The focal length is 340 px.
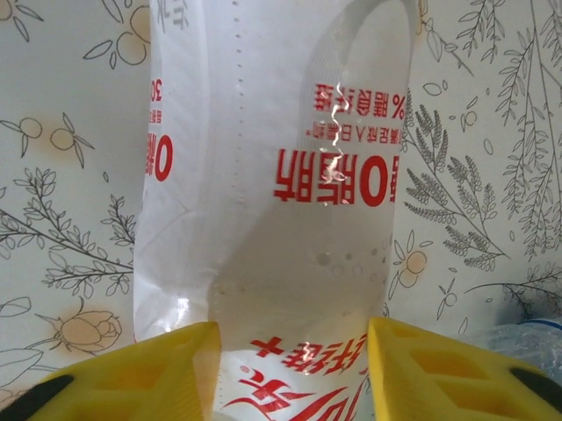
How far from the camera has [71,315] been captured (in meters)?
0.119

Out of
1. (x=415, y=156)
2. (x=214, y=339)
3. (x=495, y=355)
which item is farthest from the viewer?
(x=415, y=156)

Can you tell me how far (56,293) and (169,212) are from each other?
59 mm

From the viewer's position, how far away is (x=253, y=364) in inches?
3.71

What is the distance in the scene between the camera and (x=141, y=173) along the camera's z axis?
0.117 m

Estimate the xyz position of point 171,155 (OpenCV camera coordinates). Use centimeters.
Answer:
(-3.0, -1.5, 9.0)

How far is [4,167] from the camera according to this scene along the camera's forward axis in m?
0.106

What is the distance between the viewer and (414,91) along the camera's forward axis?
5.47 inches

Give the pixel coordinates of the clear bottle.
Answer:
(282, 175)

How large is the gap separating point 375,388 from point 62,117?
121 millimetres

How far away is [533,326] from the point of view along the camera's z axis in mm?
162

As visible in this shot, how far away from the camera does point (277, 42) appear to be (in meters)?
0.080

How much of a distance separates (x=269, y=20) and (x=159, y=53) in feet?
0.109

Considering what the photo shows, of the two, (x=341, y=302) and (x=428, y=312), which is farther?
(x=428, y=312)

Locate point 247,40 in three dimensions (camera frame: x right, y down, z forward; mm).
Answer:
(-9, -40, 80)

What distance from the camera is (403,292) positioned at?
0.155m

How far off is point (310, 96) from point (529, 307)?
17.4cm

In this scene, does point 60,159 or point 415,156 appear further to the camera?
point 415,156
